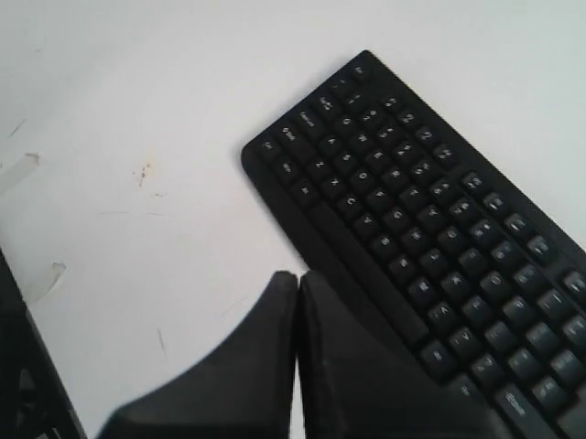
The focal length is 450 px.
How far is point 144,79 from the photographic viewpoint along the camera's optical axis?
420mm

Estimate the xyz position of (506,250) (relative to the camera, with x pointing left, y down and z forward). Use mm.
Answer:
(-138, 32, 293)

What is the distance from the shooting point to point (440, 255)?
301 mm

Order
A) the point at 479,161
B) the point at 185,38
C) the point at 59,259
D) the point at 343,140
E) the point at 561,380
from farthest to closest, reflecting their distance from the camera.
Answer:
the point at 185,38 > the point at 59,259 > the point at 343,140 > the point at 479,161 > the point at 561,380

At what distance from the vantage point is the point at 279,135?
0.356 m

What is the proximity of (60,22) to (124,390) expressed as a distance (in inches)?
14.24

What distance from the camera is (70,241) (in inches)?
15.05

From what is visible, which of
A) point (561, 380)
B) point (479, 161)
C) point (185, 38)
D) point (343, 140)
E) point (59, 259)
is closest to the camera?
point (561, 380)

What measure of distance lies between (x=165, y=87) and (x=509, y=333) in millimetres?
338

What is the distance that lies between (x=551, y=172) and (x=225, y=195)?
245 millimetres

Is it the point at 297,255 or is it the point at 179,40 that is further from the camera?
the point at 179,40

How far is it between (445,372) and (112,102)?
354mm

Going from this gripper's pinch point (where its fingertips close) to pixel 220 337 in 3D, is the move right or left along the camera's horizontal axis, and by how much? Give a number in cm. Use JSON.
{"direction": "left", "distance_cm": 5.5}

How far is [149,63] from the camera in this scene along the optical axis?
424 millimetres

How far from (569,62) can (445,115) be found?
105 millimetres

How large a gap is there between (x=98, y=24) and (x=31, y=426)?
36.0cm

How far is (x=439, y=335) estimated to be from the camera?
28.8 cm

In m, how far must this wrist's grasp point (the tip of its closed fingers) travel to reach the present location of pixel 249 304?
0.225

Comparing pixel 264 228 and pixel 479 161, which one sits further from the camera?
pixel 264 228

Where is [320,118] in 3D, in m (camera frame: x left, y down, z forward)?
(-0.023, -0.065, 0.354)

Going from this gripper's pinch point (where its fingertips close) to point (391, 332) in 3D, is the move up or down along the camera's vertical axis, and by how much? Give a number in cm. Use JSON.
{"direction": "down", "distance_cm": 5.2}

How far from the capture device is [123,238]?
0.374m

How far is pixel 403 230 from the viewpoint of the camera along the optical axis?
313mm

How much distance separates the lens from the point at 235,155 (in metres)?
0.378

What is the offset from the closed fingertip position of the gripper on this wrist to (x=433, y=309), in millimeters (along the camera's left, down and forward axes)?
(-89, 36, 172)

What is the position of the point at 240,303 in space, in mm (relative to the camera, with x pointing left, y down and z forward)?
(39, 77, 339)

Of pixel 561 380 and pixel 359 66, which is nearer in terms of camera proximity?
pixel 561 380
